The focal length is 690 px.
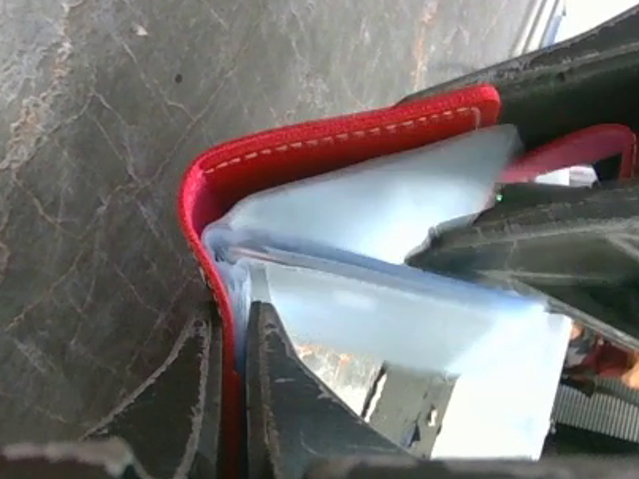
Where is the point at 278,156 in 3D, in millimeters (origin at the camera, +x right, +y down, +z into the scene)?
(-8, -16, 135)

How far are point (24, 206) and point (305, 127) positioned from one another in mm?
62

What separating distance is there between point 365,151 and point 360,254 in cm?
2.1

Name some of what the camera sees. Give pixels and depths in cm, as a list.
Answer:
- card holder [308,145]: 13.4 cm

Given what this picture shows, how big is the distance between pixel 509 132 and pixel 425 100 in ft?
0.074

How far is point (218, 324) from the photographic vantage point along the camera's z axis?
125 millimetres

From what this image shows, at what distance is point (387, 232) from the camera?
142mm

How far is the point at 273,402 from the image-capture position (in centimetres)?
9.0

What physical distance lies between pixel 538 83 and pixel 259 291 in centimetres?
6.9

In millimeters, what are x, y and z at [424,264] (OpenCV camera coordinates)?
(21, 5, 142)

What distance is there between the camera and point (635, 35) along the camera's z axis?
0.455 feet

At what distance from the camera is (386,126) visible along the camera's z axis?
0.439 feet

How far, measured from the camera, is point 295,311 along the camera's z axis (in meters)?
0.146

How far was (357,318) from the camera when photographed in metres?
0.149

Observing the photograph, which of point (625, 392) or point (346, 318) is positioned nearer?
point (346, 318)

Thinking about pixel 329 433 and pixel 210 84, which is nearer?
pixel 329 433

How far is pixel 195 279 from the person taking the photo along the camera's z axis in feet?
0.653

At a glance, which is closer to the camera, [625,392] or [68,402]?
[68,402]
